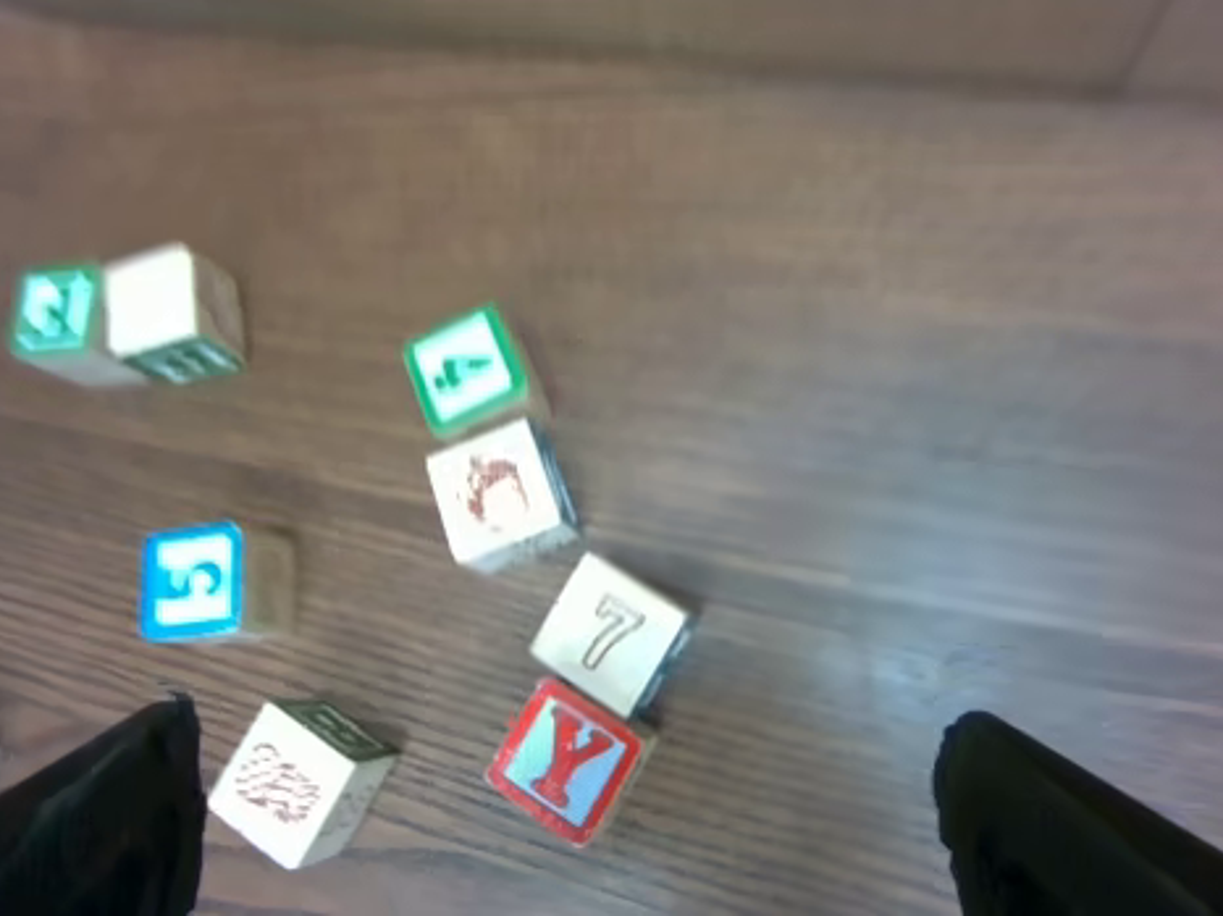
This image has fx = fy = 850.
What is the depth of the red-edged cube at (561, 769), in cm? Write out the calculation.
Physical size ~ 3.0 cm
Opposite edges: (533, 817), (599, 707)
Apparent size = sqrt((599 - 533)**2 + (817 - 707)**2) = 128 px
Depth = focal length * physical size / apparent size = 850 * 3.0 / 128 = 19.9 cm
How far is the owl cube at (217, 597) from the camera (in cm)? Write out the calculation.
Physical size ~ 3.3 cm
Opposite edges: (217, 523), (217, 641)
Apparent size = 641 - 523 = 118 px
Depth = focal length * physical size / apparent size = 850 * 3.3 / 118 = 23.8 cm
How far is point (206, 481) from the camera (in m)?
0.280
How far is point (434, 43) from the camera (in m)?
0.310
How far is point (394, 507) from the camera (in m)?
0.264
